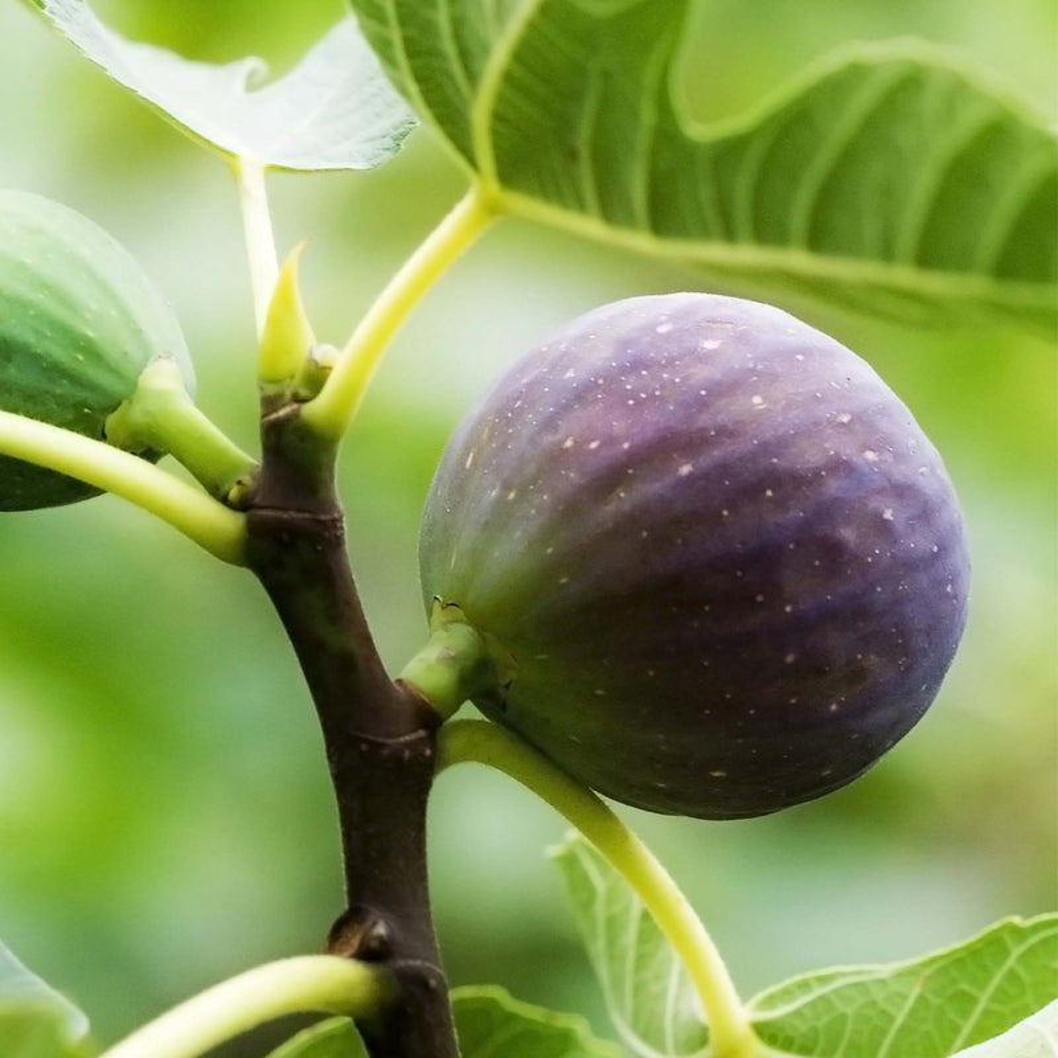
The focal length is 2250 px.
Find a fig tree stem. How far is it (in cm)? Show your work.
Pixel: (393, 314)
Edges: (314, 430), (480, 189)
Apparent size = √((480 − 314)² + (430 − 189)²) = 293 px
Actual size ≈ 2.5 cm
Depth = focal length × actual size / apparent size = 2250 × 2.5 / 293 = 19.2 cm
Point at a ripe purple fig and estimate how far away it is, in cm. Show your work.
Pixel: (702, 556)
Edges: (492, 393), (917, 718)
Apparent size = √((917 − 492)² + (718 − 393)²) = 535 px
Actual size ≈ 4.7 cm
Depth = focal length × actual size / apparent size = 2250 × 4.7 / 535 = 19.8 cm
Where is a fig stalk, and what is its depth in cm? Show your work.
Pixel: (179, 431)
Edges: (134, 393), (245, 487)
Apparent size = √((245 − 134)² + (487 − 393)²) = 145 px
Actual size ≈ 1.3 cm
Depth = focal length × actual size / apparent size = 2250 × 1.3 / 145 = 20.2 cm
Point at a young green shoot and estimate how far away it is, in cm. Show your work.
Pixel: (284, 331)
Edges: (277, 392), (299, 242)
Apparent size = √((299 − 277)² + (392 − 242)²) = 152 px
Actual size ≈ 1.3 cm
Depth = focal length × actual size / apparent size = 2250 × 1.3 / 152 = 19.2 cm
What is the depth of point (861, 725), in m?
0.201
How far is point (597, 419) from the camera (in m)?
0.199
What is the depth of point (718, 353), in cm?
20.1
